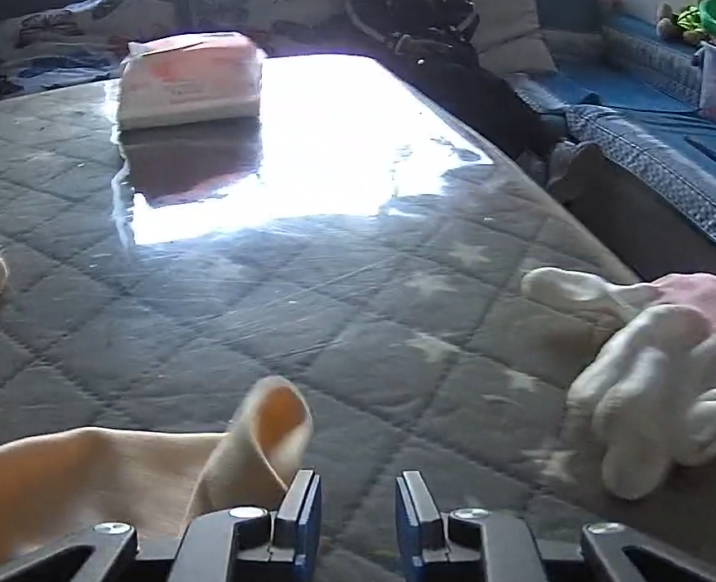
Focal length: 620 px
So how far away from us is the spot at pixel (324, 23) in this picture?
Around 182.4 centimeters.

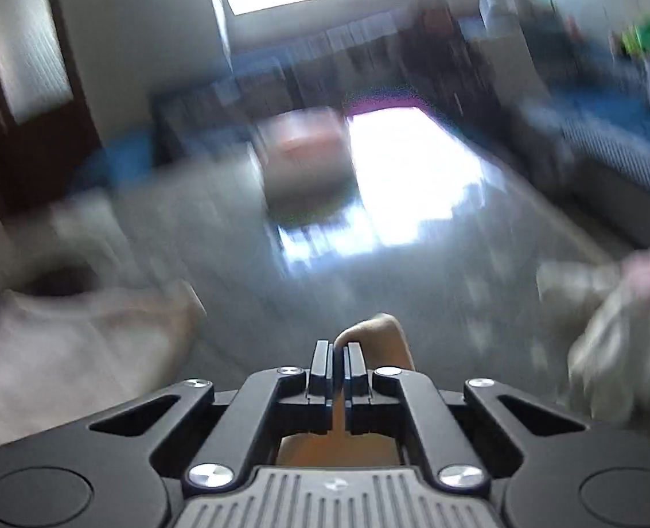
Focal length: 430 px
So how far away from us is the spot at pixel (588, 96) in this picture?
Around 169.1 centimeters.

